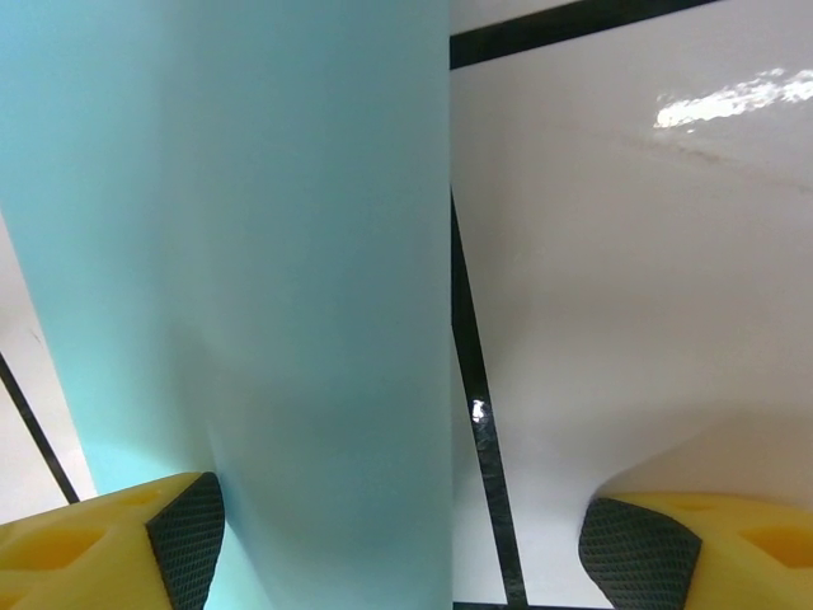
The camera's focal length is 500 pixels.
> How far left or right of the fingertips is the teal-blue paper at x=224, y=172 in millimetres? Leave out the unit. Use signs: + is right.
-27
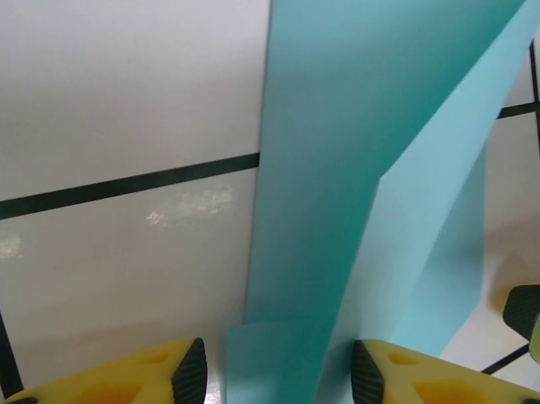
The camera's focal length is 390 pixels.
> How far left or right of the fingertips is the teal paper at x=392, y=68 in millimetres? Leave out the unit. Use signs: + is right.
+38
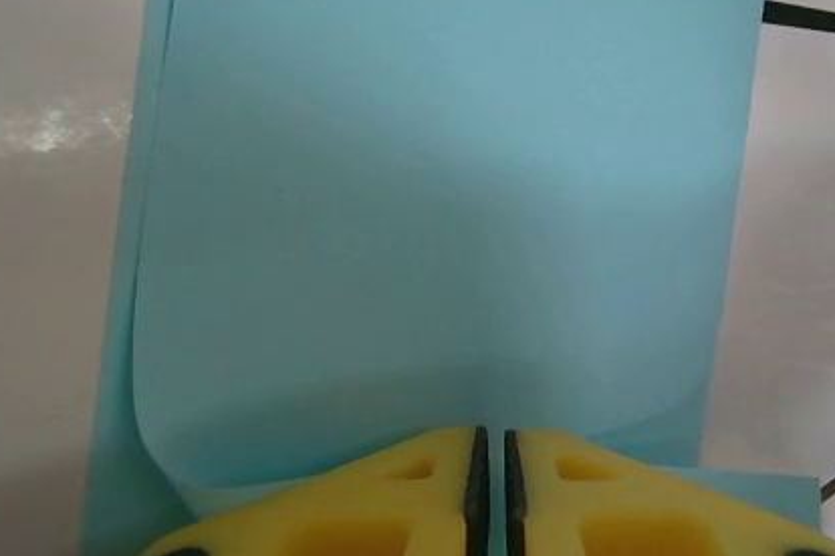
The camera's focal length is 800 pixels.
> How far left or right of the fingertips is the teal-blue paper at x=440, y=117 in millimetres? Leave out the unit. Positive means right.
-6
